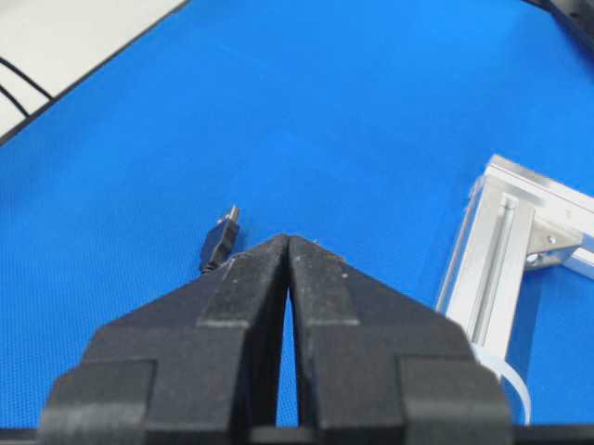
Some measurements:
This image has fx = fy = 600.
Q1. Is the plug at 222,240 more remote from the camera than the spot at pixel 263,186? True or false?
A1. False

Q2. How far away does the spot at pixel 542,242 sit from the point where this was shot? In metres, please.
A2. Approx. 0.305 metres

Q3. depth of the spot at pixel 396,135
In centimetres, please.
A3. Approx. 37.3 centimetres

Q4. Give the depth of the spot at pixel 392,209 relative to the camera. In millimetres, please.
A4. Approx. 331 millimetres

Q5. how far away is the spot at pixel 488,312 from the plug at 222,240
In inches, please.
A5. Approx. 4.8 inches

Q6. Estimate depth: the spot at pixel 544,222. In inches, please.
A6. Approx. 12.4 inches

